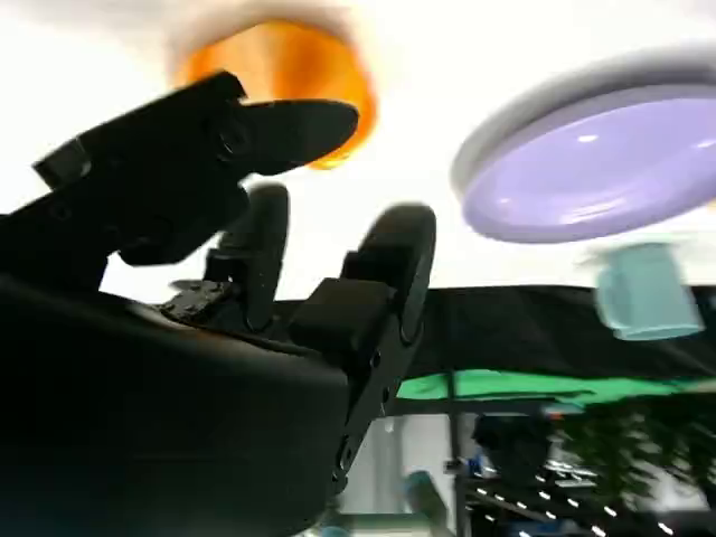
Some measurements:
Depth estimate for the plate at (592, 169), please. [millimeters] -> About 319 mm.
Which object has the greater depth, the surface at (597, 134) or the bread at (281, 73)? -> It would be the surface at (597, 134).
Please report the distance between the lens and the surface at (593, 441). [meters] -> 3.749 m or so.
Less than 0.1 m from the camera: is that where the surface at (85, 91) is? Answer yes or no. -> no
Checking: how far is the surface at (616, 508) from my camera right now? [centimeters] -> 378.8 cm.
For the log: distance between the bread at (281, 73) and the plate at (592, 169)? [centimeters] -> It comes to 24.0 cm.
